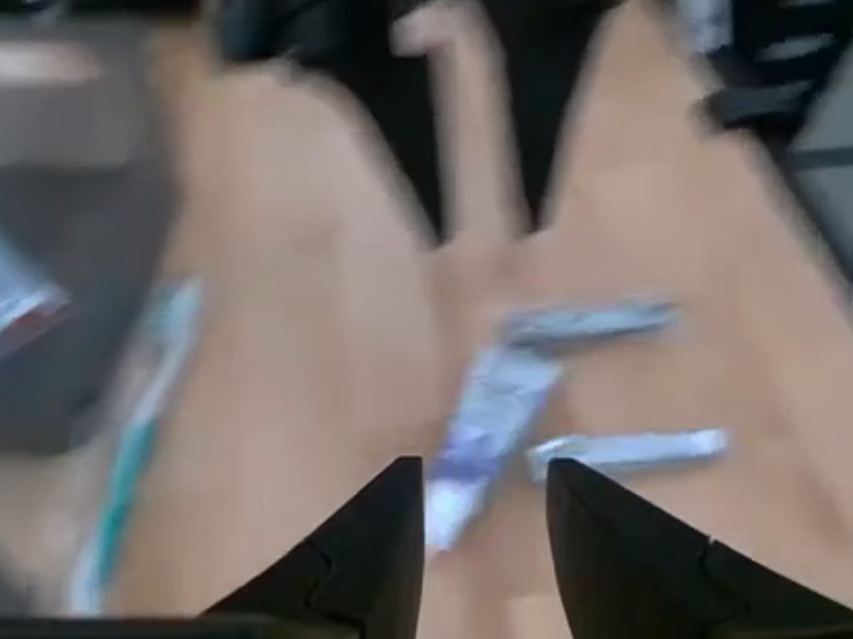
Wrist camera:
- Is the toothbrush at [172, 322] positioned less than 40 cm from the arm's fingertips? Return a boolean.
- True
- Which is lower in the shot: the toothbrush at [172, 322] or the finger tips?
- The finger tips
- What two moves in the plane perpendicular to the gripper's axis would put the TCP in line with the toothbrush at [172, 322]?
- Left: 12.8 cm, down: 2.5 cm
